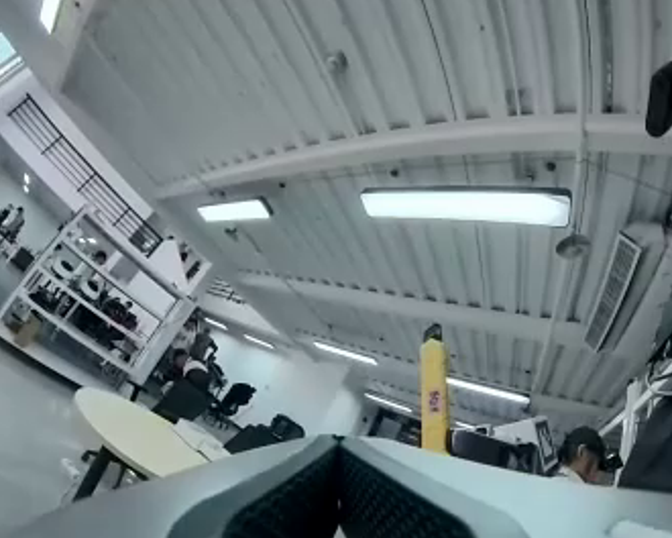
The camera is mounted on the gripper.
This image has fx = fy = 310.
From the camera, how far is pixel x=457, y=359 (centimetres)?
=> Approx. 423.0 cm.
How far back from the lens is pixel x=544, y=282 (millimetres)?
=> Approx. 2246 mm.
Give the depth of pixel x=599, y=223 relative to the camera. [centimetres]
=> Approx. 160.9 cm.
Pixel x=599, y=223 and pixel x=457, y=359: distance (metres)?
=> Approx. 3.093 m.
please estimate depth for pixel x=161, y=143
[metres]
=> Approx. 3.204 m.
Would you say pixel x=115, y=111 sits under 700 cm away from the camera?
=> Yes.
